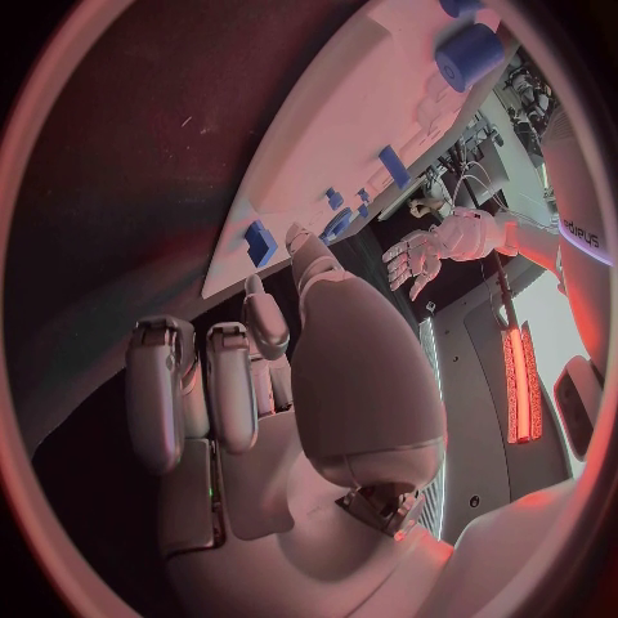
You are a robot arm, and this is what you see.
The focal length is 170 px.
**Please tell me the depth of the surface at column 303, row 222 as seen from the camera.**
Approx. 7.8 inches

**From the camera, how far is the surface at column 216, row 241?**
Approx. 4.9 inches

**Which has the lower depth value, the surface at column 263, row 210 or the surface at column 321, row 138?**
The surface at column 321, row 138

